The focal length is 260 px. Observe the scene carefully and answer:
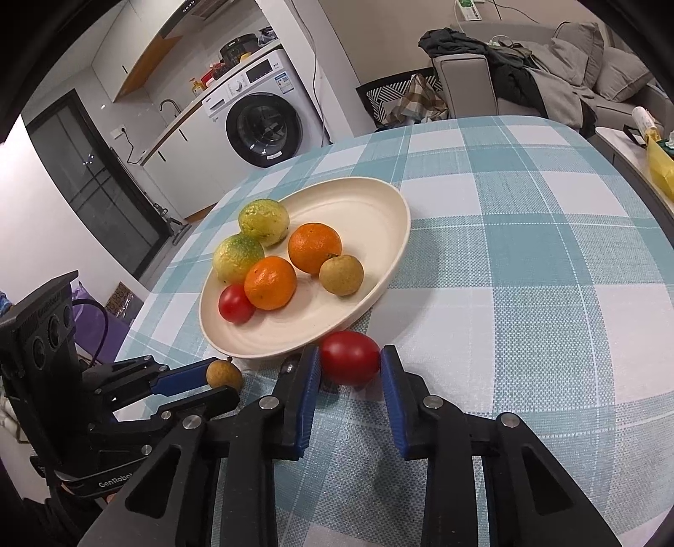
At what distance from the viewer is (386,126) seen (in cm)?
154.4

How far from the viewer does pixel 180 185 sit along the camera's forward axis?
192.5cm

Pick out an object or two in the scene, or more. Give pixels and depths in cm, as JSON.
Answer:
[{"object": "loose tomato", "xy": [350, 362], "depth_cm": 12.8}]

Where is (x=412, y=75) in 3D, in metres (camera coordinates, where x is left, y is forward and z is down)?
(-0.403, 1.181, -1.377)

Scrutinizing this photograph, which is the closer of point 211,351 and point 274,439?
point 274,439

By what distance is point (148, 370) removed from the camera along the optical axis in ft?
0.48

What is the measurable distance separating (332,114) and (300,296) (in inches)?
58.65

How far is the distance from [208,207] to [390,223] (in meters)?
2.46

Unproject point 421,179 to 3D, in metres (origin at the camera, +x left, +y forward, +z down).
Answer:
(-0.081, 0.264, -0.125)

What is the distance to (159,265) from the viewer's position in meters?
2.14

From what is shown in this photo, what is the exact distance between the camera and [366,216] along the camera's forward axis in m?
0.24

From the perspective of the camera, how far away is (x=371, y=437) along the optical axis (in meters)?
0.12

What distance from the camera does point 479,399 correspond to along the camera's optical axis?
0.11 m

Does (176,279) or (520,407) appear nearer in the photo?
(520,407)

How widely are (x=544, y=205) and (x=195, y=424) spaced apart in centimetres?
27.9

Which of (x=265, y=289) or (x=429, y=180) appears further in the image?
(x=429, y=180)

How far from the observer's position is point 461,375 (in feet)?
0.42

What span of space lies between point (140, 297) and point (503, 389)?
2.01 m
